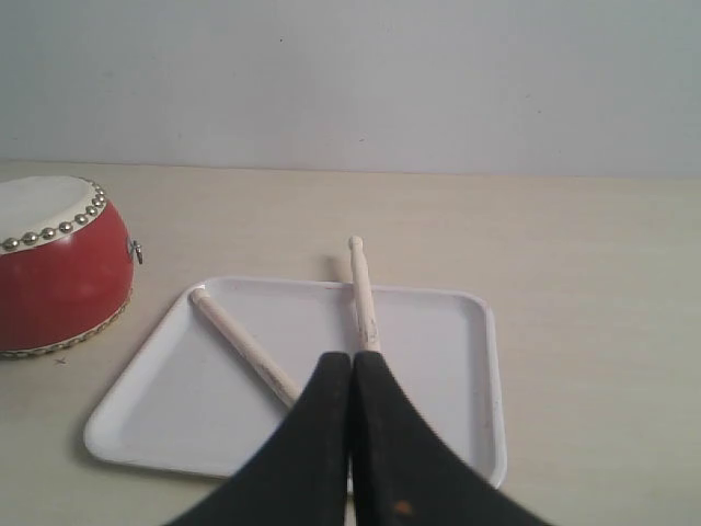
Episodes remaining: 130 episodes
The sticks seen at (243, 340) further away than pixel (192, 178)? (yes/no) No.
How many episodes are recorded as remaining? 130 episodes
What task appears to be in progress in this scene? Handling wooden sticks at a tray
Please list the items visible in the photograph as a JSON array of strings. ["red drum", "white tray", "wooden stick", "wooden stick", "black gripper", "table", "wall"]
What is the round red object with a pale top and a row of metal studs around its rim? It is a small drum.
